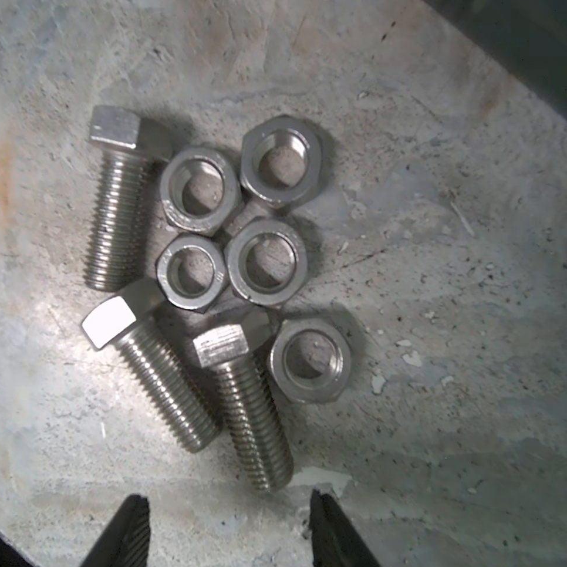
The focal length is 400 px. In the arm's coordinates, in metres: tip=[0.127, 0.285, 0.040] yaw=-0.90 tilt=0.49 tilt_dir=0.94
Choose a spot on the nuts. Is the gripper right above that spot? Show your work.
Nuts: at (266, 261)
Where the gripper would land: (236, 454)
Error right in the picture ≈ 0.010 m
Error up in the picture ≈ 0.058 m
Picture right, in the arm's axes = (cos(yaw), sin(yaw)) = (cos(-0.90), sin(-0.90)) = (0.622, -0.783)
Picture up, in the arm's axes = (-sin(yaw), cos(yaw)) = (0.783, 0.622)
Move = error right × picture right + error up × picture up = 0.010 × (0.622, -0.783) + 0.058 × (0.783, 0.622) = (0.052, 0.028) m
New position = tip + move = (0.127, 0.285) + (0.052, 0.028) = (0.179, 0.313) m
Distance to move = √(0.052² + 0.028²) = 0.059 m
Lined up (within 0.02 m)? 0.059 ≥ 0.02, so no
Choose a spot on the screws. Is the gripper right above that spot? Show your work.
Screws: at (247, 408)
Where the gripper would land: (236, 454)
Error right in the picture ≈ 0.005 m
Error up in the picture ≈ 0.018 m
Picture right, in the arm's axes = (cos(yaw), sin(yaw)) = (cos(-0.90), sin(-0.90)) = (0.622, -0.783)
Picture up, in the arm's axes = (-sin(yaw), cos(yaw)) = (0.783, 0.622)
Move = error right × picture right + error up × picture up = 0.005 × (0.622, -0.783) + 0.018 × (0.783, 0.622) = (0.017, 0.007) m
New position = tip + move = (0.127, 0.285) + (0.017, 0.007) = (0.144, 0.292) m
Distance to move = √(0.017² + 0.007²) = 0.018 m
Lined up (within 0.02 m)? 0.018 < 0.02, so yes
